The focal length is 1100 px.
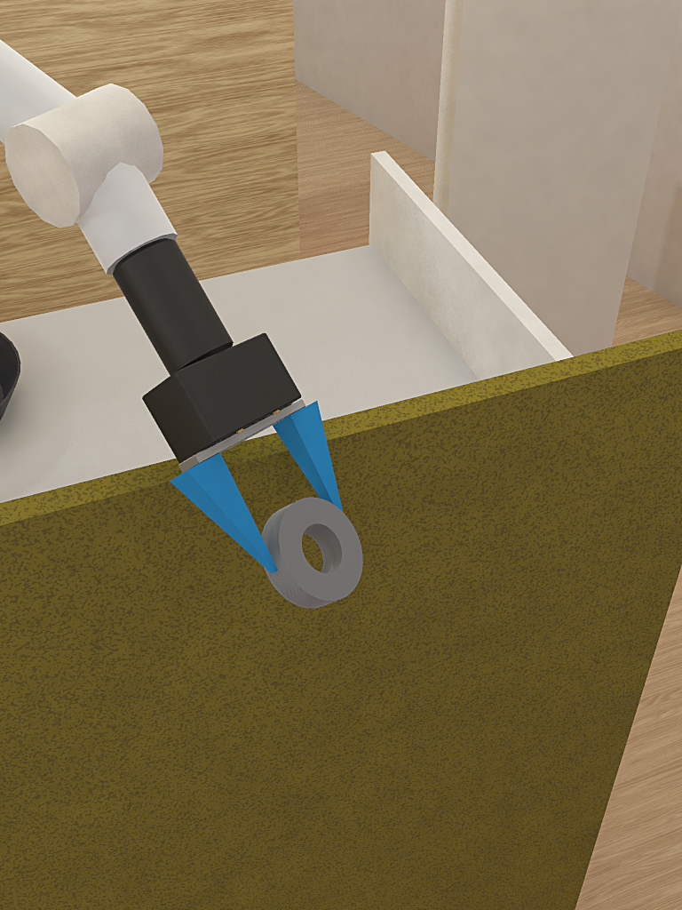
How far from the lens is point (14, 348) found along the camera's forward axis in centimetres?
124.8

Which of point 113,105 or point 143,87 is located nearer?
point 113,105

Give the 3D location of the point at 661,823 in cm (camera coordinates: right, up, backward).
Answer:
(50.8, -58.4, -174.0)

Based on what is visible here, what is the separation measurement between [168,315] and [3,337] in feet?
2.196

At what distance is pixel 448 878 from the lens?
4.107 feet

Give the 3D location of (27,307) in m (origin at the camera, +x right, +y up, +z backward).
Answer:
(-0.506, 0.237, -1.773)

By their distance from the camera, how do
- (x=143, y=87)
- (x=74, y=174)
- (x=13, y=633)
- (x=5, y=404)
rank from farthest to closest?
(x=143, y=87), (x=5, y=404), (x=13, y=633), (x=74, y=174)

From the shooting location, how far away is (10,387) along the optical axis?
1.227 metres

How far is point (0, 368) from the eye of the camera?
126.8 cm

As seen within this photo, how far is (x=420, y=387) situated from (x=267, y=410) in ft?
2.009

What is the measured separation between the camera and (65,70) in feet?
5.106

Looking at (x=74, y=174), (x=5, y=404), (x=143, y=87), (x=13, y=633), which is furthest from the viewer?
(x=143, y=87)

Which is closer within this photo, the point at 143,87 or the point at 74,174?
the point at 74,174

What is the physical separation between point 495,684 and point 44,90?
25.46 inches

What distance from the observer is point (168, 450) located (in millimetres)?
1187

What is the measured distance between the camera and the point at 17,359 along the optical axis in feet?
4.044

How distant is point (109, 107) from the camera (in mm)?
662

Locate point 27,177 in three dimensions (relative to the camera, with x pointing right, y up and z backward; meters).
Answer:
(-0.190, 0.169, -0.667)

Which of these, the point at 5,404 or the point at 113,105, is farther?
the point at 5,404

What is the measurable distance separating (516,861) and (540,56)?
45.16 inches

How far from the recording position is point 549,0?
1608mm

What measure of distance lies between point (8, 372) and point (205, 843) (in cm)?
57.2

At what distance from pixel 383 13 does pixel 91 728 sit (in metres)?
2.923
